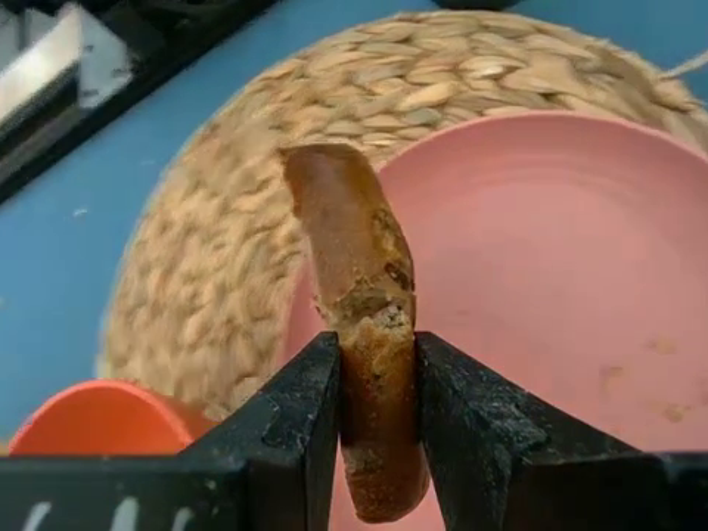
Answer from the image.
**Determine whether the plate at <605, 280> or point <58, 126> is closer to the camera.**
The plate at <605, 280>, it seems.

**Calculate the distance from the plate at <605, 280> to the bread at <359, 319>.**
Just about 0.140 meters.

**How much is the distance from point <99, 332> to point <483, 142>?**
They're about 0.293 meters apart.

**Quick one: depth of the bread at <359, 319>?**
Roughly 0.089 meters.

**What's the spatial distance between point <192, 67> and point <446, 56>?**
Straight line: 0.216 meters.

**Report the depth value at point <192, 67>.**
That's 0.375 meters.

